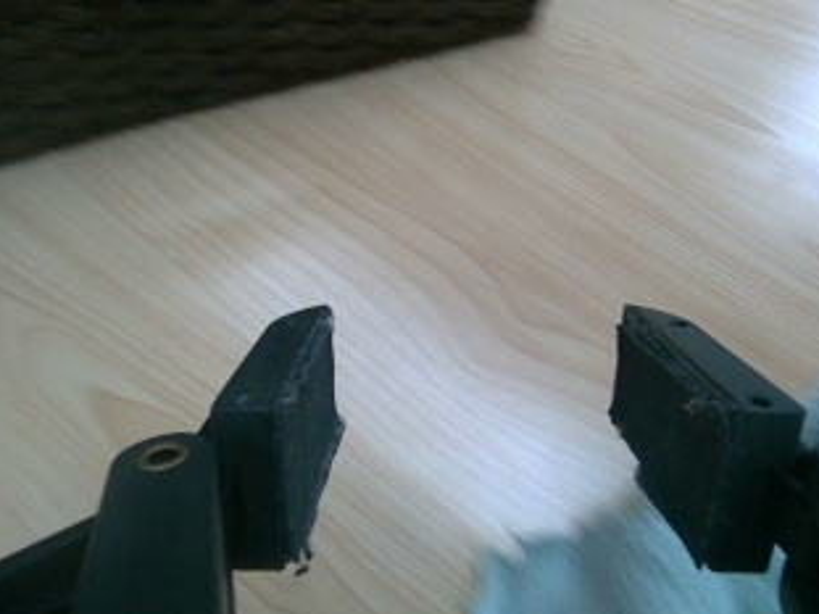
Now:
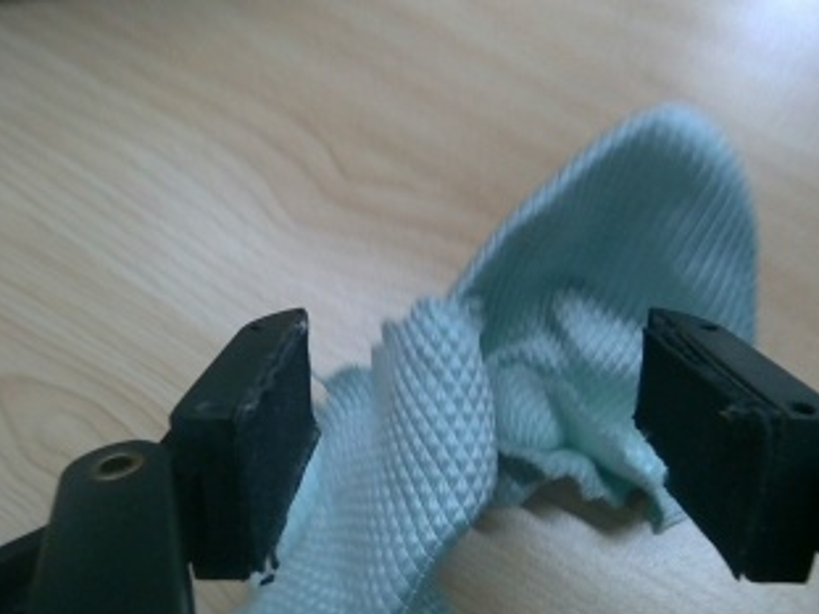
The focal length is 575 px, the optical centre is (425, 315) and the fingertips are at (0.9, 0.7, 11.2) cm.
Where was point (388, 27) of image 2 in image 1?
[556, 173]
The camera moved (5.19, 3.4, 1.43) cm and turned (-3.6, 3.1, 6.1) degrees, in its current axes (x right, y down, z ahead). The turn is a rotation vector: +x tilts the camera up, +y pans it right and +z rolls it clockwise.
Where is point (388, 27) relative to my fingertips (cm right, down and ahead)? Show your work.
Match in image 1: (556, 173)
Lens distortion: small
Corrected for the turn = (556, 173) rotated by (3.6, -3.1, -6.1) degrees = (508, 124)
Shift in x = 508 - 388 = 120 px
Pixels from centre = 508 - 425 = 83 px
Depth = (focal length * move right - pixels from centre * move ahead) / shift = (575 * 5.19 - 83 * 1.43) / 120 = (2984.25 - 118.69) / 120 = 2865.56 / 120 = 23.9 cm
Right of the camera = (x - centre x) * depth / focal length = (388 - 425) * 23.9 / 575 = -1.5 cm
Down from the camera = (y - centre y) * depth / focal length = (27 - 315) * 23.9 / 575 = -12.0 cm
From the fingertips = (right, down, depth) - fingertips = (-1.5, -12.0, 23.9) - (0.9, 0.7, 11.2) = (-2.4, -12.7, 12.7) cm
Would closing now pinch that exact spot? no
